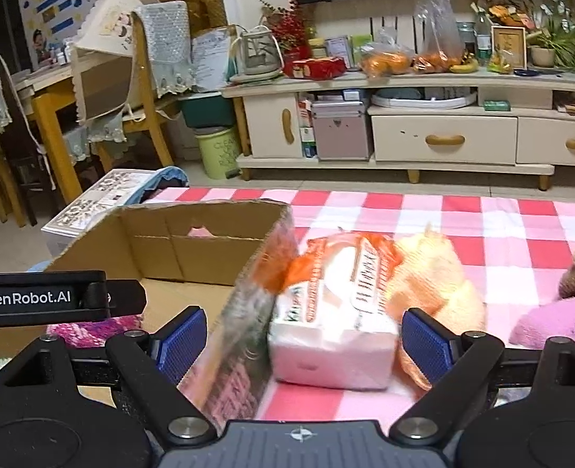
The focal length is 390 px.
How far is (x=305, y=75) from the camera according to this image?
1.330 meters

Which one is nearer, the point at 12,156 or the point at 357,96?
the point at 357,96

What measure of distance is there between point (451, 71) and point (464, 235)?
3.125 ft

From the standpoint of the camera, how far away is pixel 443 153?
48.23 inches

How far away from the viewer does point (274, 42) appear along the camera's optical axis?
4.677ft

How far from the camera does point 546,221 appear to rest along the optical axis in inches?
14.91

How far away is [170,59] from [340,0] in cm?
73.0

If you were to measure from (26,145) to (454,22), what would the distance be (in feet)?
5.918

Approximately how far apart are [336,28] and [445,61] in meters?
0.517

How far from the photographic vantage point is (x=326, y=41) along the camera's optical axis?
1.340 metres

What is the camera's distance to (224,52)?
160.3 centimetres

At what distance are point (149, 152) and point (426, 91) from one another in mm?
1455

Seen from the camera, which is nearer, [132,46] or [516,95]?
[516,95]

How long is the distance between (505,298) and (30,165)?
1.946 metres

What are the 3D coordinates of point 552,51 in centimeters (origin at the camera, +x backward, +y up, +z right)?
(-100.0, 59.7, 86.9)

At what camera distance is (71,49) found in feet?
4.094

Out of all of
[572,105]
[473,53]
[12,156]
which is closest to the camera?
[572,105]

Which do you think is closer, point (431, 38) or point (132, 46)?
point (431, 38)

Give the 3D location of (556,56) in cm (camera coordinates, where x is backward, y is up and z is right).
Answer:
(-101.2, 58.9, 89.6)

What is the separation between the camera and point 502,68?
1.034 meters

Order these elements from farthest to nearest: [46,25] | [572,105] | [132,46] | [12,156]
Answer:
[46,25] > [12,156] > [132,46] > [572,105]

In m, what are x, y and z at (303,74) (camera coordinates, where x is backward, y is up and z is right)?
(-1.336, 0.562, 0.052)

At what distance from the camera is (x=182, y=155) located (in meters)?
1.965
